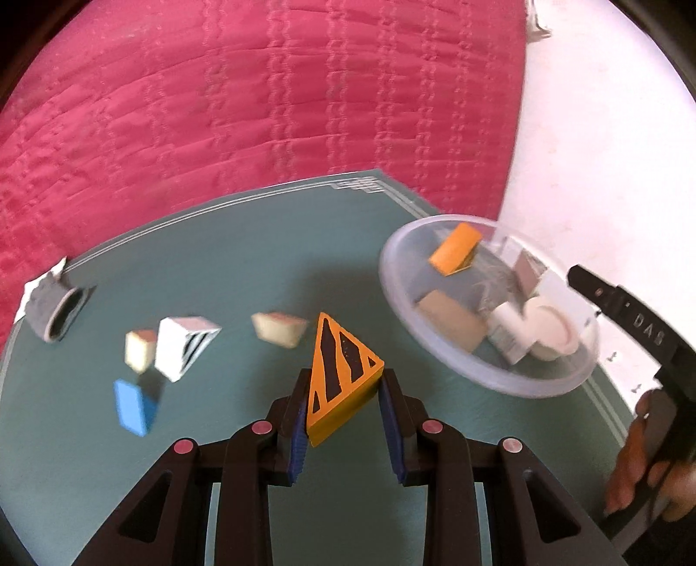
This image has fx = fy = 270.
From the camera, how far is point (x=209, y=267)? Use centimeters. 26.3
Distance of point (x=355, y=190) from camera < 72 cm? yes
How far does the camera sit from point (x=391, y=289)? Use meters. 0.197
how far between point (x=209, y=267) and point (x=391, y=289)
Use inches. 7.8
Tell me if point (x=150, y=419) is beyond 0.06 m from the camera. yes
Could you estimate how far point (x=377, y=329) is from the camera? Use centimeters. 21.3
